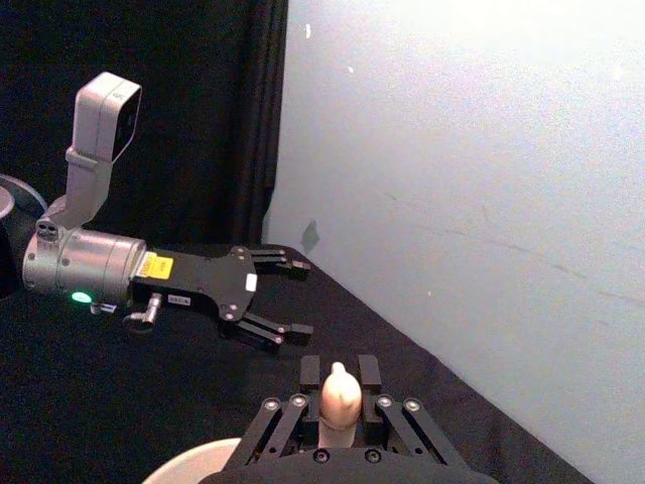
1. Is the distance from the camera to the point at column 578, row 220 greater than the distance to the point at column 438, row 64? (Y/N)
N.
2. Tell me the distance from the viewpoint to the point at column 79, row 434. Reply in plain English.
It's roughly 0.325 metres from the lens.
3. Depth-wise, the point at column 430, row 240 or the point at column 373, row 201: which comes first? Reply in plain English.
The point at column 430, row 240, it seems.
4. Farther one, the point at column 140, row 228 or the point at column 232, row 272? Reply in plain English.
The point at column 140, row 228.
